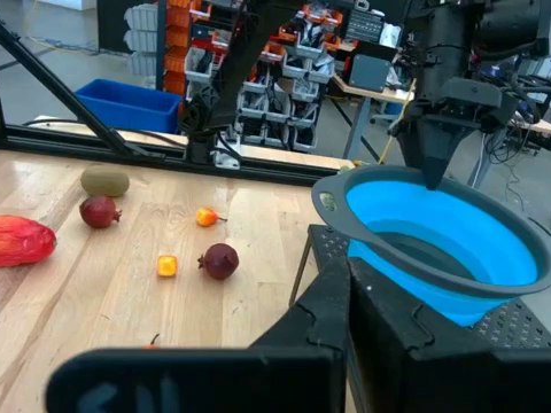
Camera's view: is leftward or rightward the way to push the pomegranate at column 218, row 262 so it ends up touching the fruit at column 6, row 240? Return JSON.
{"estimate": "leftward"}

Is the pomegranate's center x pixel coordinate greater than the fruit at column 6, row 240's? Return JSON.
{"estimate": "yes"}

